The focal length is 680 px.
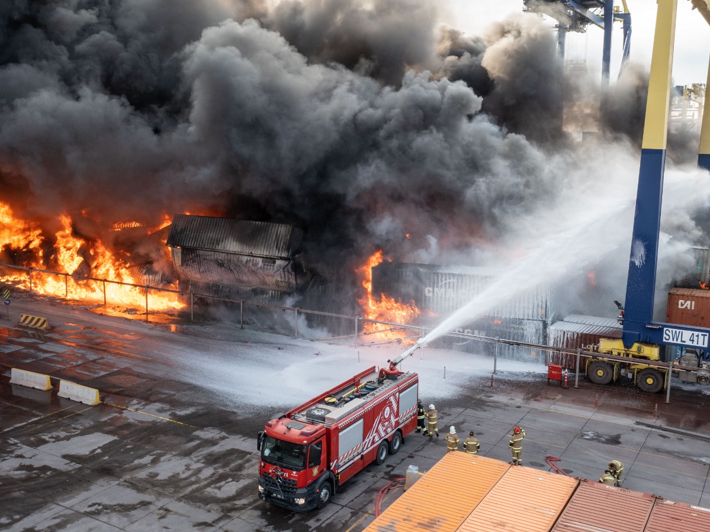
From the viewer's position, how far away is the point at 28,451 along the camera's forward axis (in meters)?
18.2

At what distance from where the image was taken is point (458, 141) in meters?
31.3

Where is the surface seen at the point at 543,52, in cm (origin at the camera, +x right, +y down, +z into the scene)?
(1010, -1146, 3670)

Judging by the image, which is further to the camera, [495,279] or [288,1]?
[288,1]

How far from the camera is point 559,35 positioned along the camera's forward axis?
46.0m

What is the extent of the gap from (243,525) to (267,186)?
21.8 m

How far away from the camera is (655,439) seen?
1986 cm

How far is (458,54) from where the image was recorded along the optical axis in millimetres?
40266

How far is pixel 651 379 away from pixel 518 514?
14.2 metres

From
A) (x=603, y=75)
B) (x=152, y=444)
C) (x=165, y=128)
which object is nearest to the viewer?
(x=152, y=444)

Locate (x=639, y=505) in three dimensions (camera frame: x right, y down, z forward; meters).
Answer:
(4.91, 4.14, 12.01)

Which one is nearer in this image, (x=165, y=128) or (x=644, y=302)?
(x=644, y=302)

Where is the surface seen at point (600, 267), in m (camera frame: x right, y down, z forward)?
(10.52, 0.07, 29.65)

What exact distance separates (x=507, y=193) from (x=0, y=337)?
22904 millimetres

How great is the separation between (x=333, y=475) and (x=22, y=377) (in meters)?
13.5

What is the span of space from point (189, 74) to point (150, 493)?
2483 centimetres

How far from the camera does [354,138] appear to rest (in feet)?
108

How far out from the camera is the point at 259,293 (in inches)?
1324

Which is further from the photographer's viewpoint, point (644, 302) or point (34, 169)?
point (34, 169)

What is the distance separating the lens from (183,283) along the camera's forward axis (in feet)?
119

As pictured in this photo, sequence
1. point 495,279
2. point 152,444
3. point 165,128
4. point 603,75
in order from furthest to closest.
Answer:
1. point 603,75
2. point 165,128
3. point 495,279
4. point 152,444

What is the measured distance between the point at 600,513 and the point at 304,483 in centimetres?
595

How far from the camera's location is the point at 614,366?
80.1ft
